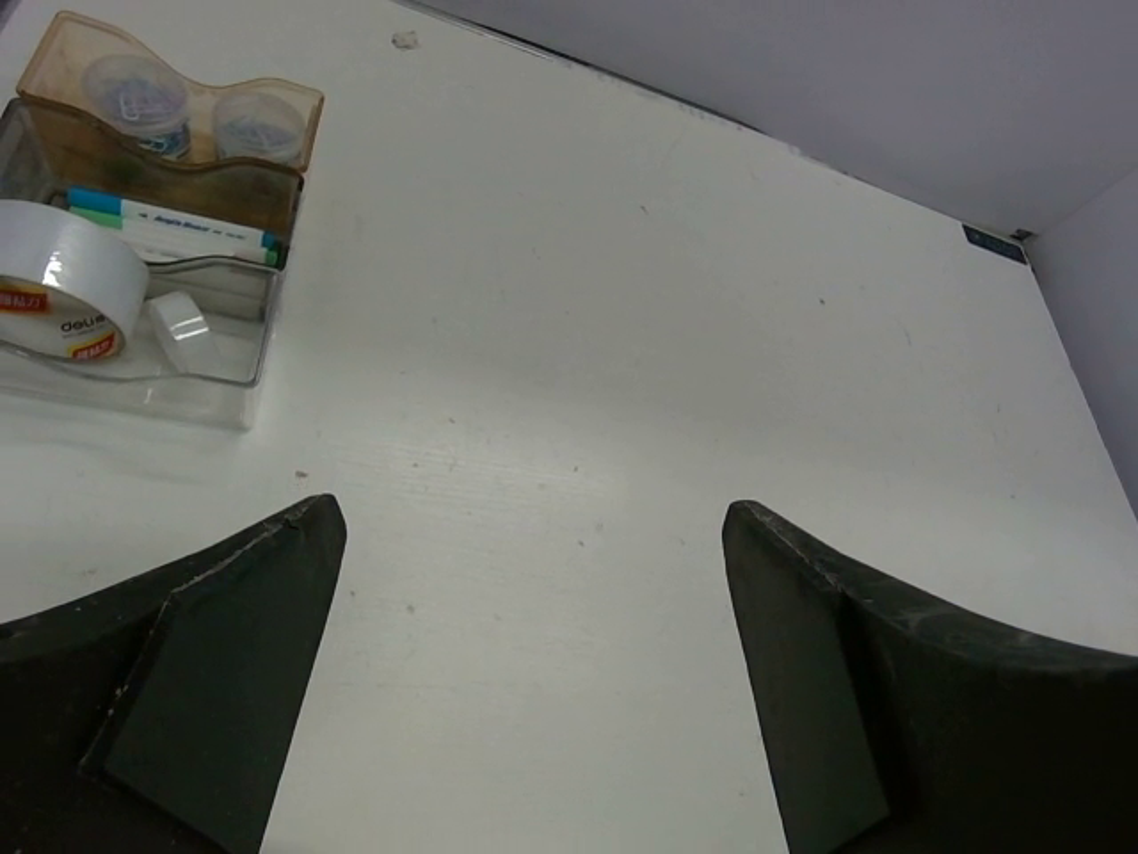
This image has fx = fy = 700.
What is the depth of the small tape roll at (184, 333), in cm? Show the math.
True size ≈ 4.9 cm
Opposite edges: (164, 295), (204, 375)
Size in the image = √((204 − 164)² + (375 − 295)²) = 89 px
Depth = focal length × true size ÷ size in the image = 700 × 4.9 ÷ 89 = 38.5 cm
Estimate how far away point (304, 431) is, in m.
0.440
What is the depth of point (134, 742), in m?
0.078
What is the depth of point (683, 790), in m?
0.430
